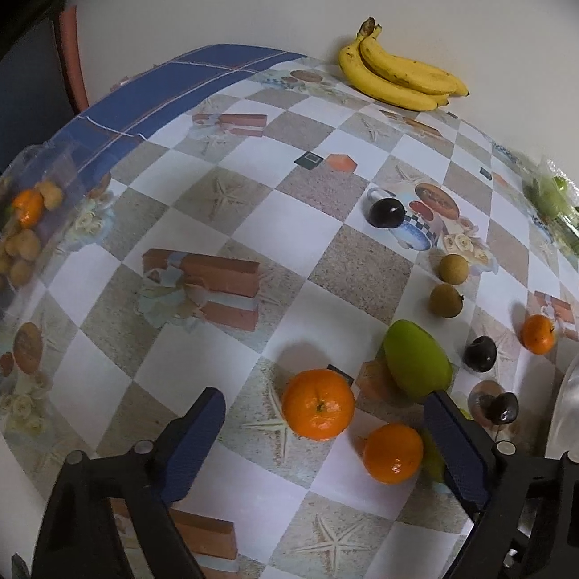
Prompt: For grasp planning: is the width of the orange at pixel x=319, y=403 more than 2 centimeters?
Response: Yes.

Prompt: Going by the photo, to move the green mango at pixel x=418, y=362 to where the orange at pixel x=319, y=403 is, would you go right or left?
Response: Left.

